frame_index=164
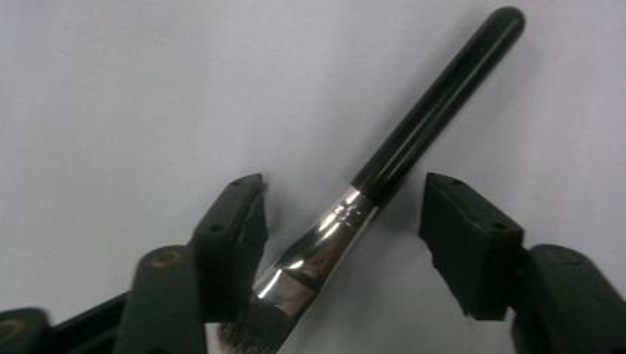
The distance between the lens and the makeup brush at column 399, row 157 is 99 mm.
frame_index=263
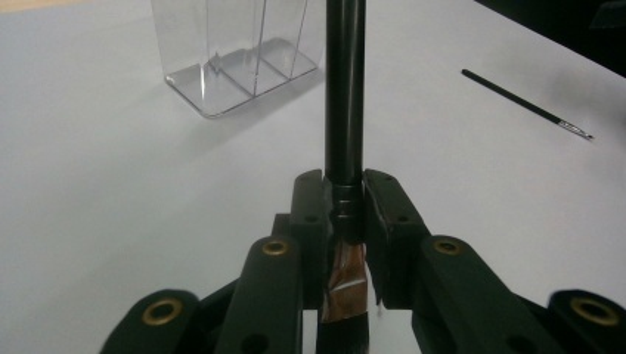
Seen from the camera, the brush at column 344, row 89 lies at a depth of 79 mm.
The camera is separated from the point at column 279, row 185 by 210 mm.
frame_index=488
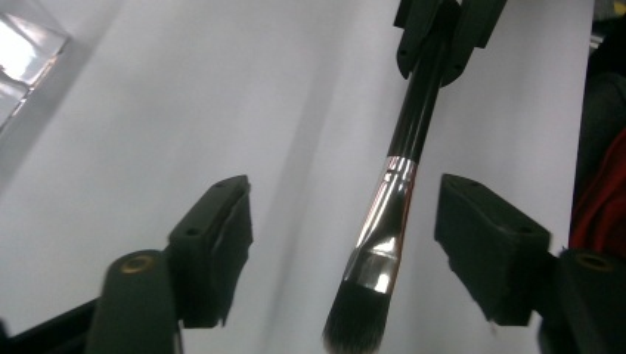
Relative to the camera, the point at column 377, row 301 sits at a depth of 104 mm.
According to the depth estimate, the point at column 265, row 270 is 166 mm from the camera.
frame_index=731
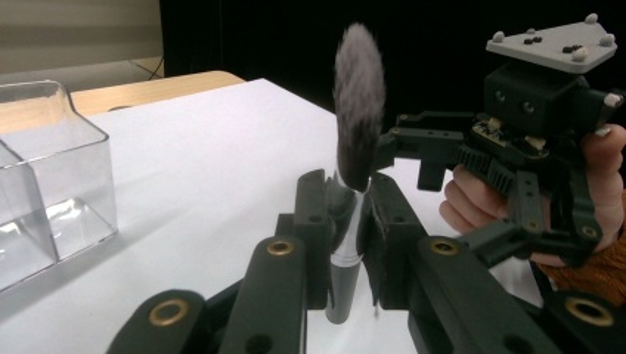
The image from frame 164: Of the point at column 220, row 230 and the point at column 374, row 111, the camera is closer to the point at column 220, row 230.
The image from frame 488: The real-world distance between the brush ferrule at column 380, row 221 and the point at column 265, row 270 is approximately 81 mm.
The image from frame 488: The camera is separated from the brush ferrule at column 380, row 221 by 110 mm.
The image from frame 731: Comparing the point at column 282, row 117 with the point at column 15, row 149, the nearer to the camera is the point at column 15, row 149.
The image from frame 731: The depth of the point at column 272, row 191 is 337 mm.
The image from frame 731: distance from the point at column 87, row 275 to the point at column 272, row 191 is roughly 172 mm
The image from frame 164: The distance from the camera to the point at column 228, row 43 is 107 mm.
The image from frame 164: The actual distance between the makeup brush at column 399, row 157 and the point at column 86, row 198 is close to 105 mm.
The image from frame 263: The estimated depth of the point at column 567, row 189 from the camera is 274 mm.
